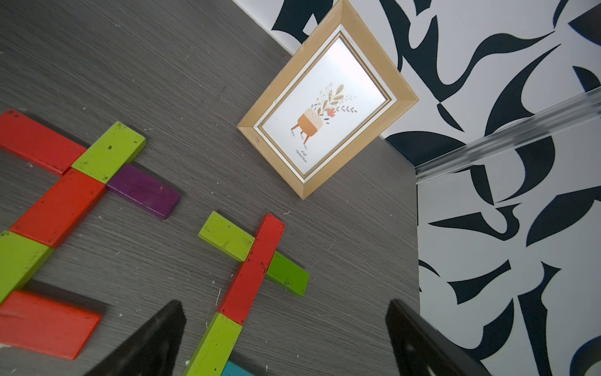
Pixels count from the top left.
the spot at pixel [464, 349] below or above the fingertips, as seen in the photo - Below
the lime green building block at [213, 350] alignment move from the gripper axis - Left 73 millimeters, down 130 millimeters
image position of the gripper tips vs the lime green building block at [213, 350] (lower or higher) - Higher
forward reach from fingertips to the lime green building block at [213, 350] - 53 millimeters
